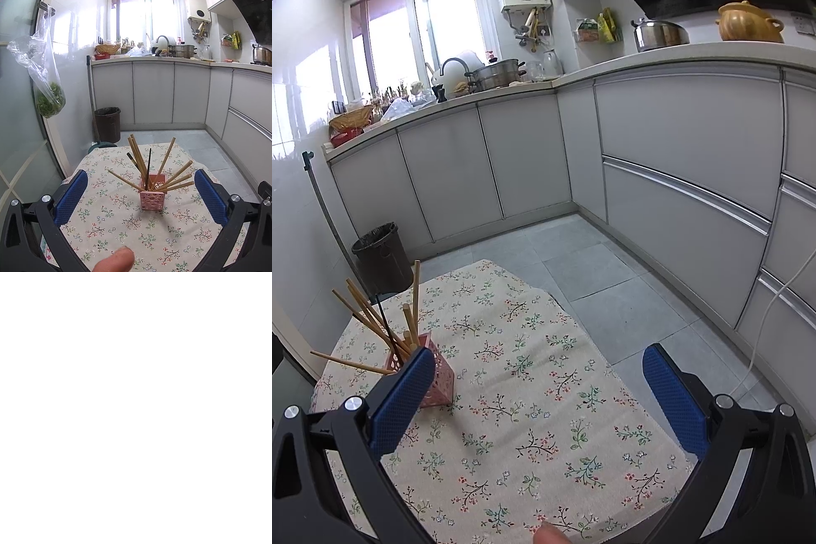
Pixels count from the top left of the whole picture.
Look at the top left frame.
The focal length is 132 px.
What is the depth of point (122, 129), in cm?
145.0
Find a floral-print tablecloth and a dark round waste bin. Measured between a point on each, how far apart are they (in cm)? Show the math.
Floral-print tablecloth: pixel (120, 229), depth ≈ 30.6 cm
Dark round waste bin: pixel (107, 122), depth ≈ 112.1 cm
Difference in the image plane ≈ 44.8 cm
Depth difference = 112.1 − 30.6 = 81.5 cm
Distance = √(difference in the image plane² + depth difference²) = √(44.8² + 81.5²) = 93.0 cm
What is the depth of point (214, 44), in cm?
126.4
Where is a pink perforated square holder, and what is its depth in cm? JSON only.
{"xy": [153, 197], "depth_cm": 33.7}
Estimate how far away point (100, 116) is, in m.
1.086
